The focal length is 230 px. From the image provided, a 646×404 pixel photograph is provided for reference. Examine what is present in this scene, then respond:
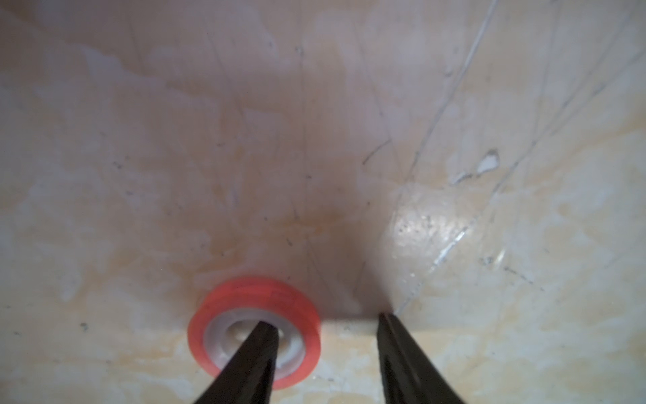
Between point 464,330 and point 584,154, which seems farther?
point 464,330

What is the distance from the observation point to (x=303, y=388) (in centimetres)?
10.9

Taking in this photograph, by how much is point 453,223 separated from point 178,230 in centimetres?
9.2

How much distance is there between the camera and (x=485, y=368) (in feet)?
0.340

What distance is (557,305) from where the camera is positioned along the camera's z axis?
0.089 meters

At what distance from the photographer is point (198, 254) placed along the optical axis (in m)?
0.080

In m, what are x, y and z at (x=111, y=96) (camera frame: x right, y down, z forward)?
(-0.058, -0.026, 0.061)

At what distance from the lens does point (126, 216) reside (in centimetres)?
7.5

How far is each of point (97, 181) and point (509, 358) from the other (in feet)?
0.566

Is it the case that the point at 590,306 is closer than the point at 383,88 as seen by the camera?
No

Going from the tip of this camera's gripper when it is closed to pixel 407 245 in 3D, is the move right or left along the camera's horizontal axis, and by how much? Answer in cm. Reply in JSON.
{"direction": "right", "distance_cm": 2.8}

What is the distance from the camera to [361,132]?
0.065 m

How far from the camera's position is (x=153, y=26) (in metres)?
0.056

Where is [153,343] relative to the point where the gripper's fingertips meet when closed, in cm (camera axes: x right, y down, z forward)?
(-7.4, 0.7, 0.2)

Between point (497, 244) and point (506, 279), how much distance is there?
1.6cm

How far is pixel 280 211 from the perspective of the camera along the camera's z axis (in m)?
0.074

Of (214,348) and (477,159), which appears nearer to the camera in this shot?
(477,159)

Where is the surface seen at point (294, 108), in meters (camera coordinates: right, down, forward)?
(-0.009, -0.023, 0.063)

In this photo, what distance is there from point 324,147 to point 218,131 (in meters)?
0.031

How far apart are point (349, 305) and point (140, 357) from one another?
9.6 centimetres

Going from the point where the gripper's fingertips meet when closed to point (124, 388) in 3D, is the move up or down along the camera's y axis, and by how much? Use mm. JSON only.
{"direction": "down", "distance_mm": 35}

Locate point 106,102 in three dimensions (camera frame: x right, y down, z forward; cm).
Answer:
(-6.0, -2.5, 6.2)

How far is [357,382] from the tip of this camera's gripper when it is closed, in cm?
3.6

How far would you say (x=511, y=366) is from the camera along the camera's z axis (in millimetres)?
103

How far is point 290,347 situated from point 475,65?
4.22 inches
